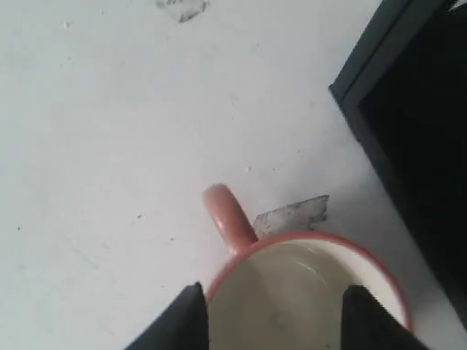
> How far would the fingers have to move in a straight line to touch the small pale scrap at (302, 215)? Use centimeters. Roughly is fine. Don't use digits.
Fifteen centimetres
